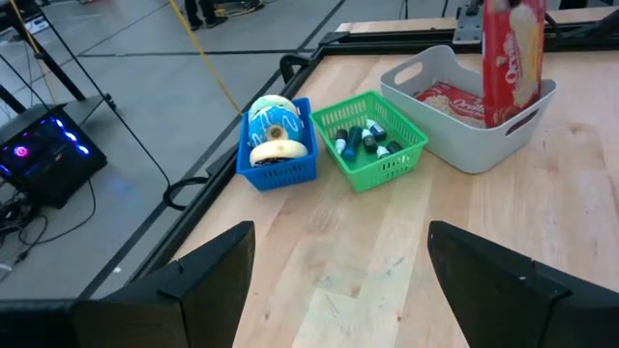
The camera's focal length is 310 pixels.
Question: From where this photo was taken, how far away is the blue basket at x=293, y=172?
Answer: ~442 mm

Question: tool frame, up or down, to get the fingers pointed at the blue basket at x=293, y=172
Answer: down

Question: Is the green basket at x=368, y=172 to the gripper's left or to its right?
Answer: right

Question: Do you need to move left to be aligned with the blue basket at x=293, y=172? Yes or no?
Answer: yes

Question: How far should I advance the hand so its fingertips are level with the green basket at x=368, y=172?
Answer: ~275 mm

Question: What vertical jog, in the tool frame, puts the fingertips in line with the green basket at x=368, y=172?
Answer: 73 mm down

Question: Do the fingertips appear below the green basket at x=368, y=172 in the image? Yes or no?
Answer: yes

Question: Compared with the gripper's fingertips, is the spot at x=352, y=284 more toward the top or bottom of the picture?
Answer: bottom

